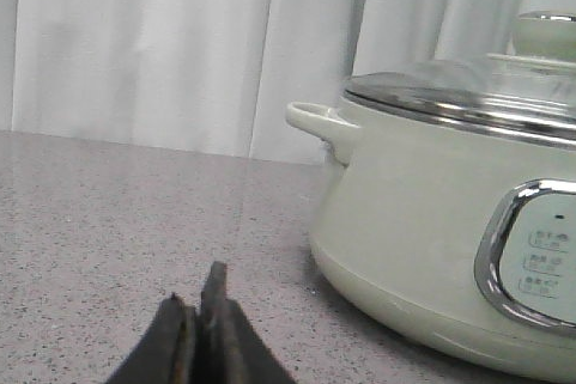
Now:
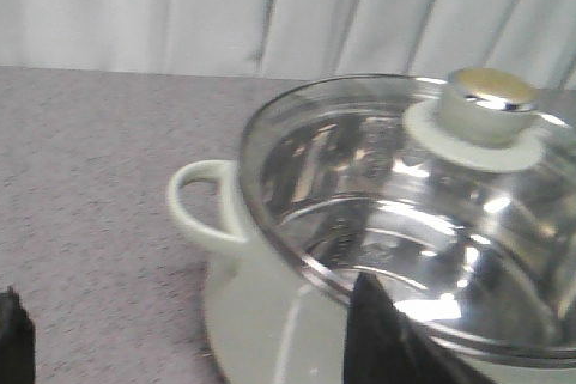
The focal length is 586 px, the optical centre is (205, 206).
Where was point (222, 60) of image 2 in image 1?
[301, 148]
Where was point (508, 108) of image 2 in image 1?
[574, 20]
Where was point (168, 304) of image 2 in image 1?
[272, 263]
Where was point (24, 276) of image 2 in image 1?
[141, 237]
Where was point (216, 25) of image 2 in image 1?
hidden
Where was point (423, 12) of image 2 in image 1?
hidden
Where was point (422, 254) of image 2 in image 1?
hidden
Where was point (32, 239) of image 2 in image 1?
[146, 221]
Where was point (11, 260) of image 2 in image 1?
[129, 228]
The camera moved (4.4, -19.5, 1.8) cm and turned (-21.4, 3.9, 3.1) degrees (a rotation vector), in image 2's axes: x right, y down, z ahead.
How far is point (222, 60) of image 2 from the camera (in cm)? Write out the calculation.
Same point in image 1: (301, 148)
Lens distortion: small
Corrected for the turn = (301, 148) rotated by (21.4, -3.9, -3.1) degrees = (259, -96)
Shift in y = -96 - 60 = -156 px
Pixels from centre = -96 - 206 = -302 px
Depth = (focal length * move down - pixels from centre * move ahead) / shift = (586 * (-19.5) - (-302) * 1.8) / (-156) = (-11427 - (-543.6)) / (-156) = -10883.4 / (-156) = 69.8 cm
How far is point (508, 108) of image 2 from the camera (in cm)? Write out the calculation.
Same point in image 1: (574, 20)
Lens distortion: small
Corrected for the turn = (574, 20) rotated by (21.4, -3.9, -3.1) degrees = (577, -277)
Shift in y = -277 - 108 = -385 px
Pixels from centre = -277 - 206 = -483 px
Depth = (focal length * move down - pixels from centre * move ahead) / shift = (586 * (-19.5) - (-483) * 1.8) / (-385) = (-11427 - (-869.4)) / (-385) = -10557.6 / (-385) = 27.4 cm
